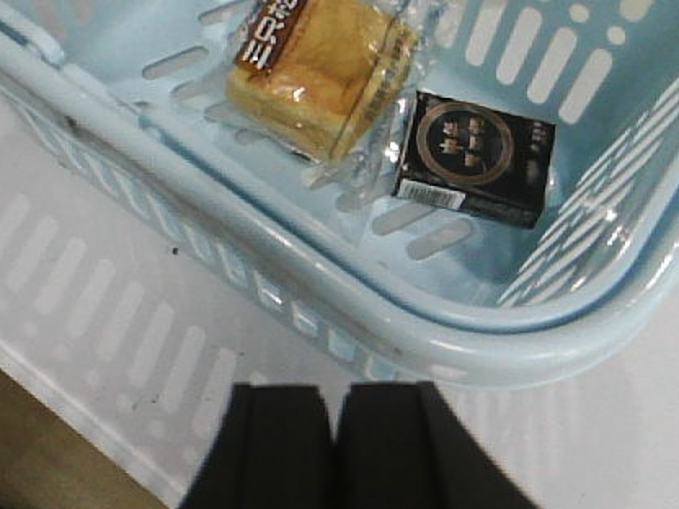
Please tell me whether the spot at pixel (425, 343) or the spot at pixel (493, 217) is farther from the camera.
spot at pixel (493, 217)

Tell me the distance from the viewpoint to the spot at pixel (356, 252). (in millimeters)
212

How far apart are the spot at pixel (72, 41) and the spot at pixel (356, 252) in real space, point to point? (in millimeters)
277

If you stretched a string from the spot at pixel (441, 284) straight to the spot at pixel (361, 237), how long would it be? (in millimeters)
46

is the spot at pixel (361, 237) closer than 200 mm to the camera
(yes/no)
no

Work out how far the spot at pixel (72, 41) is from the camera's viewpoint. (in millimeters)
420

